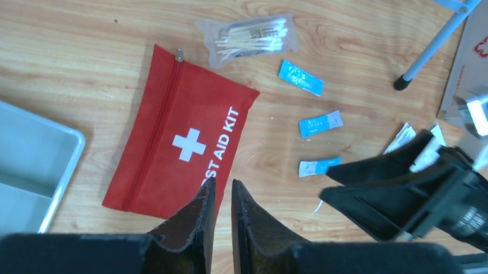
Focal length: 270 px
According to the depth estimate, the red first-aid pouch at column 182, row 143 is 30 centimetres from the camera.
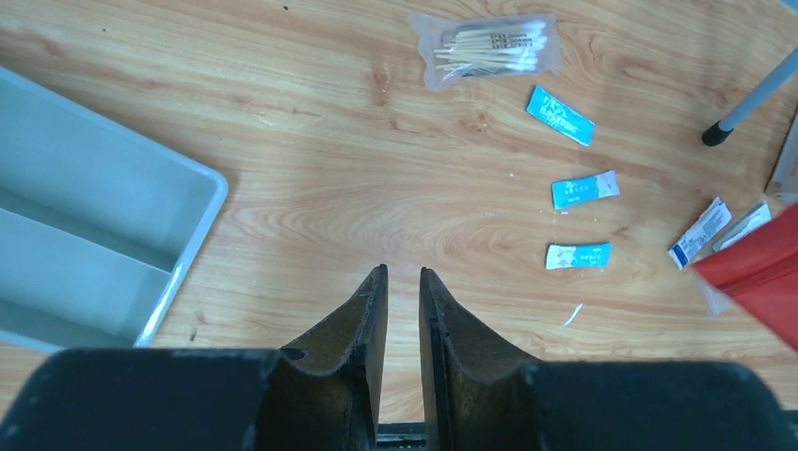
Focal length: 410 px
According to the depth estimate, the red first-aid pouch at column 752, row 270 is 27 centimetres from the camera.
